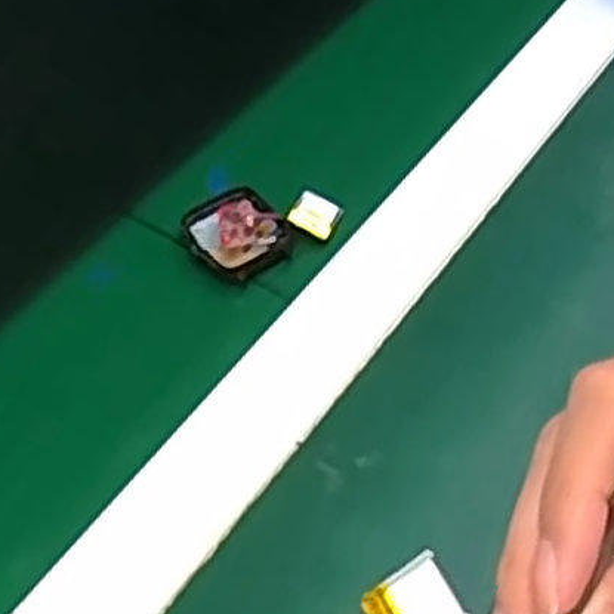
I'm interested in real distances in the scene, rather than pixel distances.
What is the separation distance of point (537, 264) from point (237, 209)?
0.423ft

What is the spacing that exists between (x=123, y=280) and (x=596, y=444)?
0.25 metres

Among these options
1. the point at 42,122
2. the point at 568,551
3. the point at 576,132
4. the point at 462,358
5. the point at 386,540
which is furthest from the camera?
the point at 42,122

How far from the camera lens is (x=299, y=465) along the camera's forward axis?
0.38 m

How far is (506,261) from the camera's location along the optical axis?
433 mm

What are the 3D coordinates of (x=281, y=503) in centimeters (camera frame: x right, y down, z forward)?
(-0.8, 6.7, 37.4)

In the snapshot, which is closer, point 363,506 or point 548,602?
point 548,602

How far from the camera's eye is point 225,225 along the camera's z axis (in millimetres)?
454

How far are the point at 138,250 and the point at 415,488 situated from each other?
0.527 feet

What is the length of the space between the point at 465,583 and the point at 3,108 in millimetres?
1335

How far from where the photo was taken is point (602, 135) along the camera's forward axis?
0.48 metres

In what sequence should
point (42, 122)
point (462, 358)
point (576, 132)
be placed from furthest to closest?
1. point (42, 122)
2. point (576, 132)
3. point (462, 358)

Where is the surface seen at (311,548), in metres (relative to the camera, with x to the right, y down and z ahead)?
(0.002, 0.079, 0.363)

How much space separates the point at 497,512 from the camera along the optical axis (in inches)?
14.70

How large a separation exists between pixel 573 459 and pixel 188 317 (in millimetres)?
221

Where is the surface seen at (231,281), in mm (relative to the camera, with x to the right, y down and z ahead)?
(-31, -11, 444)

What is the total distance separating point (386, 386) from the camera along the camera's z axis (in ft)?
1.32

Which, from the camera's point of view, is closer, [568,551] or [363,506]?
[568,551]

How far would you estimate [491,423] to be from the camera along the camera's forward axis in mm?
396

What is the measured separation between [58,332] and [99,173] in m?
1.26

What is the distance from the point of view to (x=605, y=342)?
0.41 m

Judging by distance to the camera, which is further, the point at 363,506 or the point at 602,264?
the point at 602,264

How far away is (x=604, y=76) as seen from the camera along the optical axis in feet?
1.67
